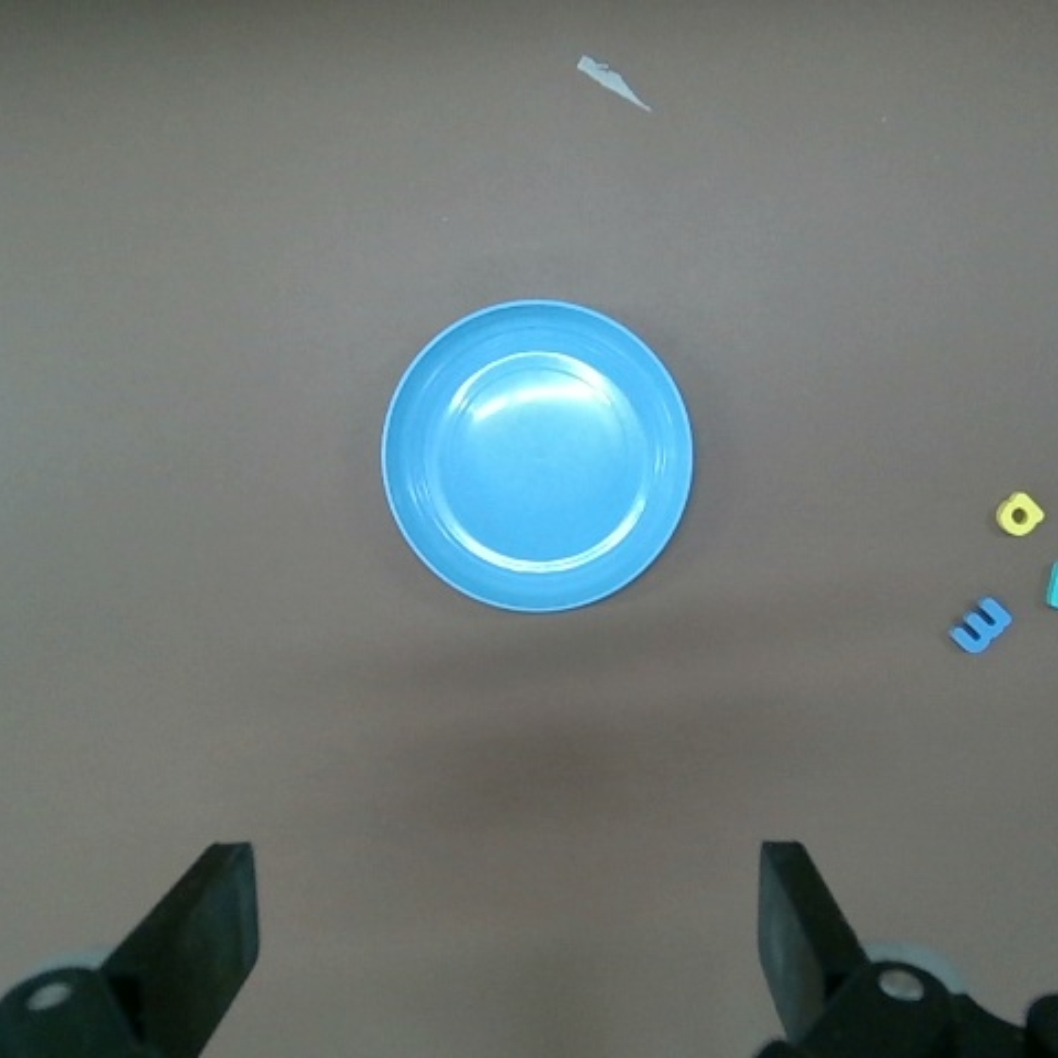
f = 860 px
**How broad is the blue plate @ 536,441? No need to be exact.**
20 cm.

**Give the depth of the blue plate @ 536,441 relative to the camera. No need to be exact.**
56 cm.

